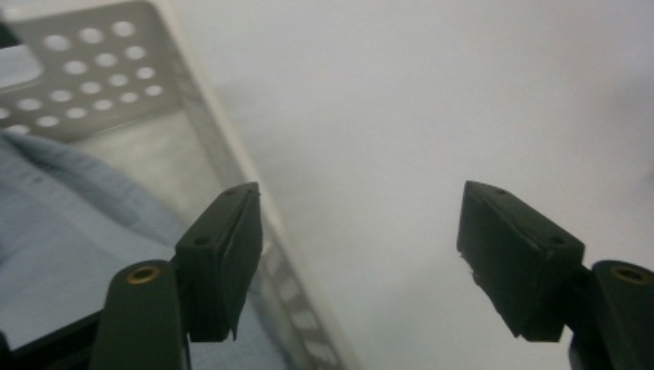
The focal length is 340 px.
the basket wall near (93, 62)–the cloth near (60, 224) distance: 4 inches
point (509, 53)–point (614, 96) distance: 4 inches
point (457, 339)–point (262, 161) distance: 7 inches
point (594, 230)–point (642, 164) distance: 4 inches
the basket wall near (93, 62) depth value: 7 inches
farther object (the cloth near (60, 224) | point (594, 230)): point (594, 230)
